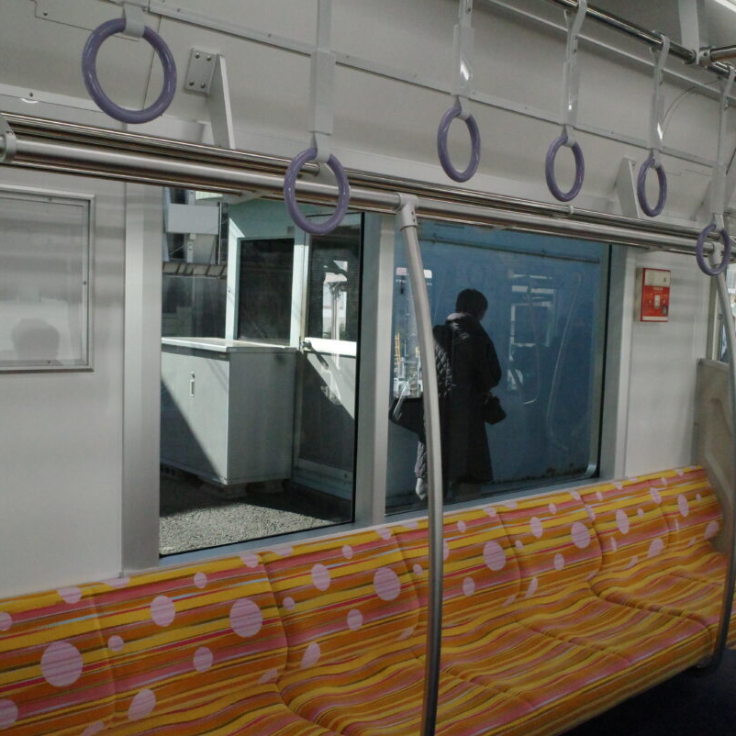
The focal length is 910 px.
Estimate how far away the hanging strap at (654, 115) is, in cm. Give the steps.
Opposite edges: (661, 38), (659, 214)
Physical size ≈ 38.1 cm
Size in pixels = √((661 - 659)² + (214 - 38)²) = 176 px
Depth = focal length · physical size / size in pixels = 910 · 38.1 / 176 = 197.0 cm
